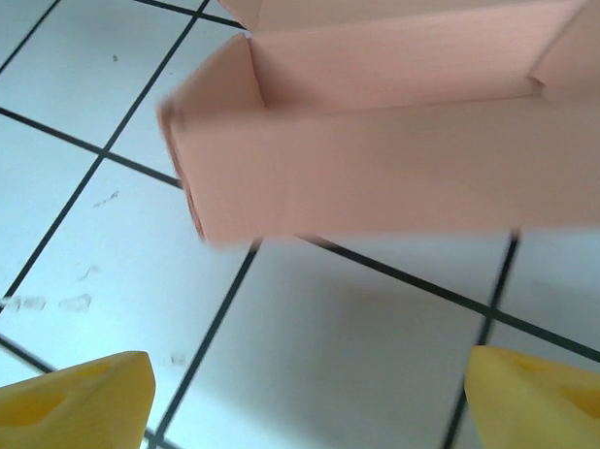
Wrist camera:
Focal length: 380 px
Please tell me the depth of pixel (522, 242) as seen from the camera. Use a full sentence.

From the lens, pixel (522, 242) is about 156 mm away.

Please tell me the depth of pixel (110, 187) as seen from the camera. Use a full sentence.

From the lens, pixel (110, 187) is about 193 mm away.

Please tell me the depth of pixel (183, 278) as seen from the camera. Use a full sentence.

From the lens, pixel (183, 278) is about 171 mm away.

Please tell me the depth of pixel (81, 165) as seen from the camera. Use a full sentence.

From the lens, pixel (81, 165) is about 200 mm away.

